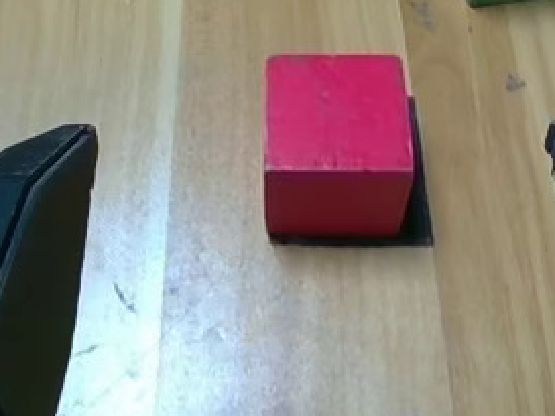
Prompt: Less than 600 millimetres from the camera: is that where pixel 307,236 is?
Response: Yes

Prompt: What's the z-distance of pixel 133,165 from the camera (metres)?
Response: 0.254 metres from the camera.

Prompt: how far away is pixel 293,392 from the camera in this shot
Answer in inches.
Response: Roughly 8.7 inches from the viewpoint.

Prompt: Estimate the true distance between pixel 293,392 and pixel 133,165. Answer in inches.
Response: roughly 3.4 inches

